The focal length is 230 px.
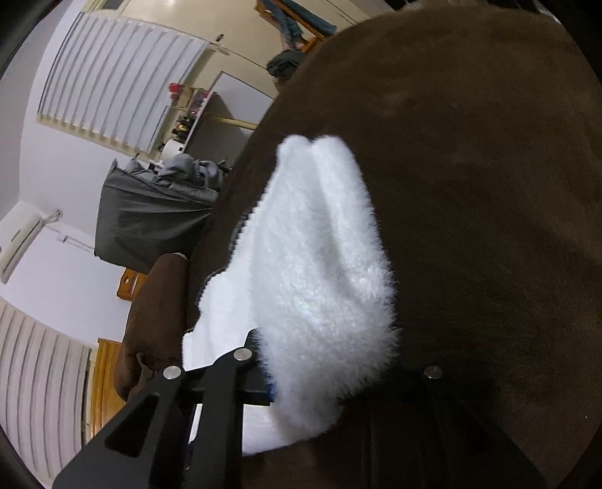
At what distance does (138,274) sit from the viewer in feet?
5.509

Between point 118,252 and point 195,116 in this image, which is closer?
point 118,252

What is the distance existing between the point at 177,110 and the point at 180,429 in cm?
174.7

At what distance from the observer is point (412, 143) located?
160 mm

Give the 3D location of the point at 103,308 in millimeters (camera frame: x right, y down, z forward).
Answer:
(-1519, 447, 1280)

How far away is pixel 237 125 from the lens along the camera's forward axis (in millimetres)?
1164

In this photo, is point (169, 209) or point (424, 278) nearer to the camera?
point (424, 278)

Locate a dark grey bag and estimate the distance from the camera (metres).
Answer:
[151,222], 0.683 metres

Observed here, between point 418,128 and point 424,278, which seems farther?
point 418,128

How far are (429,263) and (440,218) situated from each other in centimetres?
3.2

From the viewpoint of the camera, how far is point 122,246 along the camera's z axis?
68.0 centimetres

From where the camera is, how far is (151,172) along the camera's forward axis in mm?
636

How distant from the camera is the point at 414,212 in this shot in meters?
0.146

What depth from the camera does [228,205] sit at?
57.3 centimetres

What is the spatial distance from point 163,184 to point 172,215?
0.115 metres

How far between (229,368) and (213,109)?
1.701 metres

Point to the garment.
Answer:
(320, 271)

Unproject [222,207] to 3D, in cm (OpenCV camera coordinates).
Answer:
(-21.6, -12.3, 62.5)

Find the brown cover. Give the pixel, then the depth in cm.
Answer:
[470, 188], 11.3 cm

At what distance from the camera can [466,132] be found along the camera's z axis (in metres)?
0.119
